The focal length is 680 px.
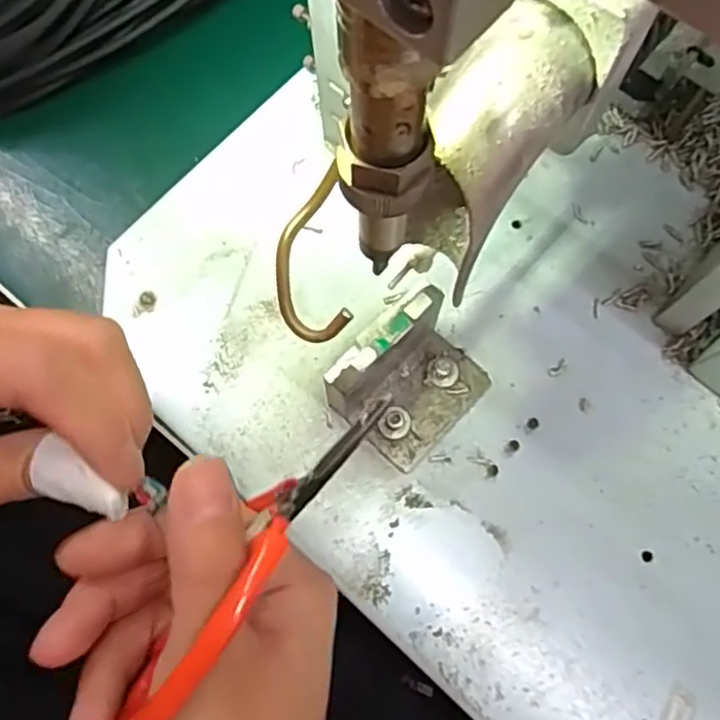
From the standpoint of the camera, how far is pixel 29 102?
0.319 metres

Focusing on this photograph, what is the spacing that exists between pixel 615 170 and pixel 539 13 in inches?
5.99

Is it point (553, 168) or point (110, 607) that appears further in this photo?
point (553, 168)

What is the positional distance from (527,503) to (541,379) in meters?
0.048

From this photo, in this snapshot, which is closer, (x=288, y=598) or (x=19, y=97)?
(x=288, y=598)

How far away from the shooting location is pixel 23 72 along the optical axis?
303 mm

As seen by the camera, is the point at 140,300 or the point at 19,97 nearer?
the point at 140,300

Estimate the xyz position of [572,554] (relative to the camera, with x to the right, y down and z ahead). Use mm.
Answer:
(77, 70, 250)

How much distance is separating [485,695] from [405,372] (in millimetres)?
118

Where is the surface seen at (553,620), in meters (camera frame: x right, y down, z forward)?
(0.068, 0.092, 0.242)

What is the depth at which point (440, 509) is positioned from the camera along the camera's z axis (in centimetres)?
25.4

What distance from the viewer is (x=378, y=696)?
0.425 meters

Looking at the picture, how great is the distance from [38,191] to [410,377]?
0.642 feet

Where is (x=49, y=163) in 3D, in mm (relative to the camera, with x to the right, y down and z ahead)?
(-146, -93, 318)

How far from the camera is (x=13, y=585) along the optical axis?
15.77 inches

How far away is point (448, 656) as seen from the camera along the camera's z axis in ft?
0.783

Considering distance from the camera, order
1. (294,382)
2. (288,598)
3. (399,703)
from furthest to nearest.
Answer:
(399,703)
(294,382)
(288,598)

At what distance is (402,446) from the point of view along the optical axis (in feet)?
0.849

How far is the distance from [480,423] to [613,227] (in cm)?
10.3

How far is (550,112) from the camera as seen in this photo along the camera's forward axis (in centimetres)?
16.2

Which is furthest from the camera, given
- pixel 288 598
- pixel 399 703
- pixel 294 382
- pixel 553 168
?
pixel 399 703

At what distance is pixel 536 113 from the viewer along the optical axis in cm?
16.0

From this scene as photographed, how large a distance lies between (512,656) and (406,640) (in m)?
0.037
